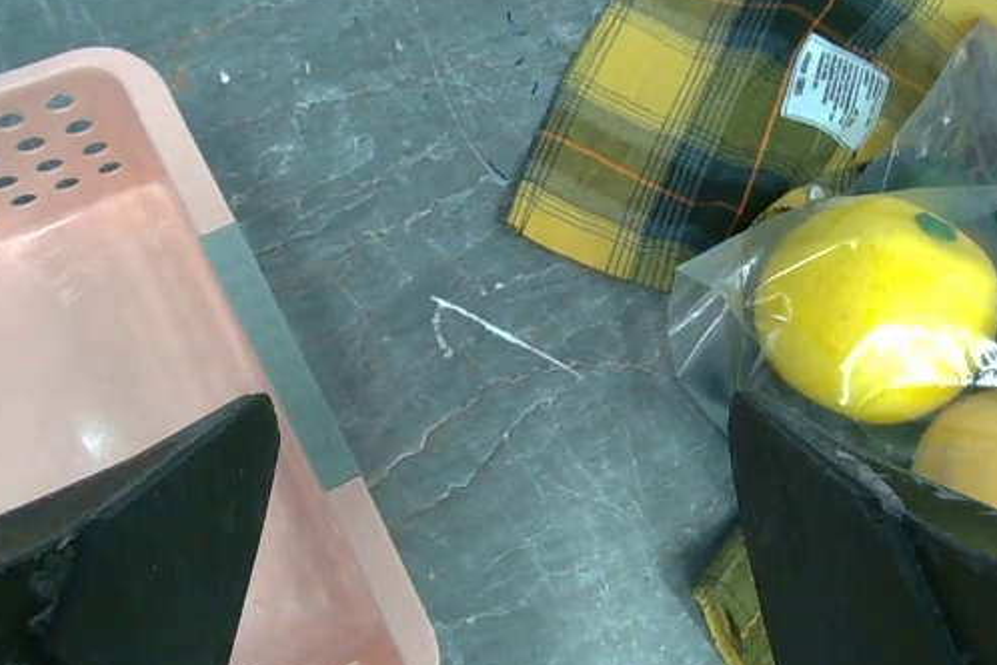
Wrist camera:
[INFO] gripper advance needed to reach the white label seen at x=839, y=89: 22.7 centimetres
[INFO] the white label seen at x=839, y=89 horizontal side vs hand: right
